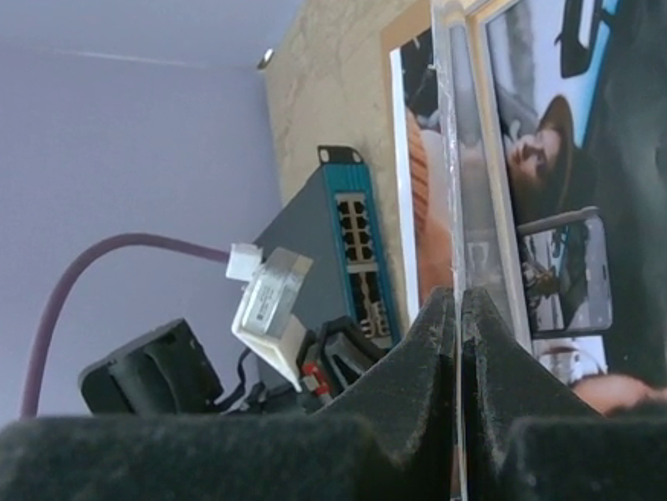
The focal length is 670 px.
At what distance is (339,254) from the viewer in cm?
57.9

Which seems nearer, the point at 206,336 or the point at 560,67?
the point at 560,67

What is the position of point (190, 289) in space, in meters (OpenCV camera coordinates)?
(-0.164, 0.046, 0.834)

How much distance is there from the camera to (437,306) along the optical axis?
0.129 metres

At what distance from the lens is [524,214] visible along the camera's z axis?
398 millimetres

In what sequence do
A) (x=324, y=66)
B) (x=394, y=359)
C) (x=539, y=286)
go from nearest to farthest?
(x=394, y=359), (x=539, y=286), (x=324, y=66)

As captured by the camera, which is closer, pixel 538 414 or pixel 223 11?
pixel 538 414

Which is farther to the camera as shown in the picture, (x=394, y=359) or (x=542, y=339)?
(x=542, y=339)

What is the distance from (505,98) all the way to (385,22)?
0.644ft

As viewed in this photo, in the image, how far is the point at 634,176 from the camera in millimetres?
313

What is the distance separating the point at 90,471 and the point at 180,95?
2.955 ft

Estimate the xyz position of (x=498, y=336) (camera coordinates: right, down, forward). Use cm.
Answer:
(2.7, 1.4, 10.8)

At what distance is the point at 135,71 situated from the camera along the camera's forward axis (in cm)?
87.9

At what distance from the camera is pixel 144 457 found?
3.6 centimetres

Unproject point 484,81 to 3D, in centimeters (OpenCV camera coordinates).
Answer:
(9.9, -11.1, 42.3)

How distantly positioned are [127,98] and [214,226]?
188 mm

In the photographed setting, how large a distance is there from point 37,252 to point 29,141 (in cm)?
12.9

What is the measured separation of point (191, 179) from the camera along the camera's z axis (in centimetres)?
87.0

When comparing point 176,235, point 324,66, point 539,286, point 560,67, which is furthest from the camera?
point 176,235

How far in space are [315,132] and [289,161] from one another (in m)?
0.091

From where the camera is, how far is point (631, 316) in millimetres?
321

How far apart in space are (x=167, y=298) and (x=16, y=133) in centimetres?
24.4

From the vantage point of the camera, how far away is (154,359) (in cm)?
40.5
